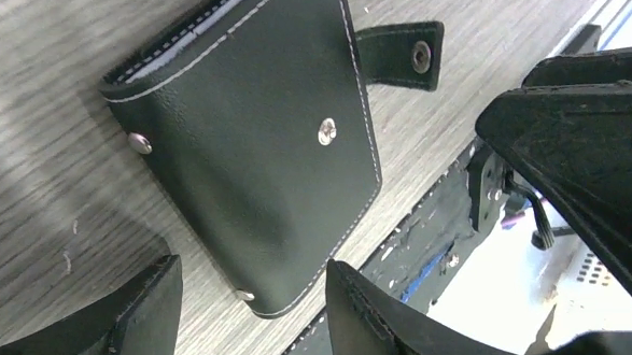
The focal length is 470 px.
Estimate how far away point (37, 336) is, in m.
0.09
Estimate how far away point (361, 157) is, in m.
0.17
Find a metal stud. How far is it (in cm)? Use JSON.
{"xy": [327, 128], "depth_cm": 15.2}
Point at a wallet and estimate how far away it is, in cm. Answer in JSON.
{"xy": [235, 97], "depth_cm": 12.2}
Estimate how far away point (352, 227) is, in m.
0.19
